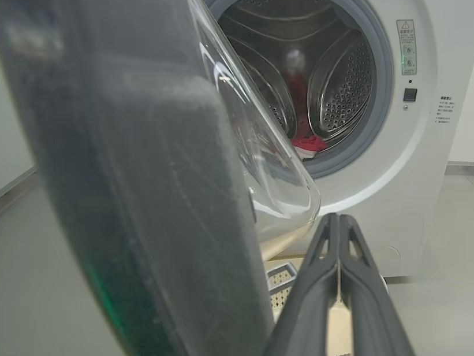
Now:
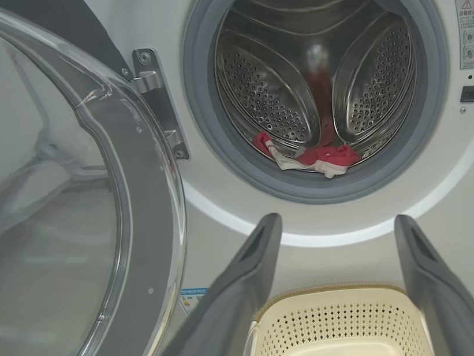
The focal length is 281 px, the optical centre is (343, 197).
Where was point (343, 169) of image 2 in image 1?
[312, 154]
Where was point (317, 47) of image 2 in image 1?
[295, 51]
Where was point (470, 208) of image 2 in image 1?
[414, 190]
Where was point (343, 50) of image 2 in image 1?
[319, 56]
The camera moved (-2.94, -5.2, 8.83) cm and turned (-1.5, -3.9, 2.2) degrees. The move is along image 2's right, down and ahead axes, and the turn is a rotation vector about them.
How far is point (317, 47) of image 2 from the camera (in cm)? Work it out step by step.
In image 1: (295, 51)
Lens distortion: small
Without the rotation = (295, 51) rotated by (1.5, 3.9, -2.2) degrees = (308, 45)
Parallax in x = 308 - 317 = -9 px, too small to triangulate
Estimated depth ≈ 63.1 cm
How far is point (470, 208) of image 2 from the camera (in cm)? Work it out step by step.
In image 1: (414, 190)
Lens distortion: small
Without the rotation = (414, 190) rotated by (1.5, 3.9, -2.2) degrees = (434, 179)
Parallax in x = 434 - 470 = -36 px
Pixels from centre = 434 - 343 = 91 px
Depth = (focal length * move right - pixels from centre * move ahead) / parallax = (281 * (-2.94) - 91 * 8.83) / (-36) = (-826.14 - 803.53) / (-36) = -1629.67 / (-36) = 45.3 cm
